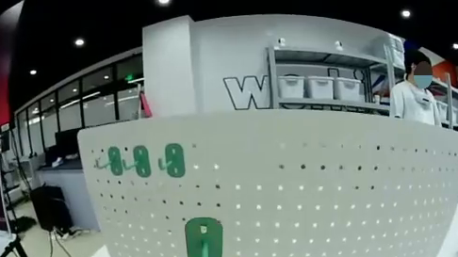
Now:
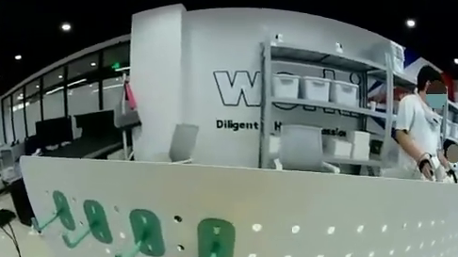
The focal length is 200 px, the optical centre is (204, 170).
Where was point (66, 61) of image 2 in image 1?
[80, 75]
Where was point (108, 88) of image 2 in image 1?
[123, 99]
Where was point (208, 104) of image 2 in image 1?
[221, 109]
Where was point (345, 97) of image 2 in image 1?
[348, 93]
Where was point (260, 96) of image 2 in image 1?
[269, 99]
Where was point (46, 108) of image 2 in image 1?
[63, 121]
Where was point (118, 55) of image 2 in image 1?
[131, 67]
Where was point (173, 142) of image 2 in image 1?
hidden
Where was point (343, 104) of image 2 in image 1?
[347, 100]
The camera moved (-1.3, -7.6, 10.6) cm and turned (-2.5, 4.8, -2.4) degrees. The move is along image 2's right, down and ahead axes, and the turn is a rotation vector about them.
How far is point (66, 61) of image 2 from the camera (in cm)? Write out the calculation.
Same point in image 1: (80, 75)
Lens distortion: too large to triangulate
Estimated depth ≈ 301.1 cm
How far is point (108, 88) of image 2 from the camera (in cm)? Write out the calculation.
Same point in image 1: (123, 99)
Lens distortion: too large to triangulate
Estimated depth ≈ 304.8 cm
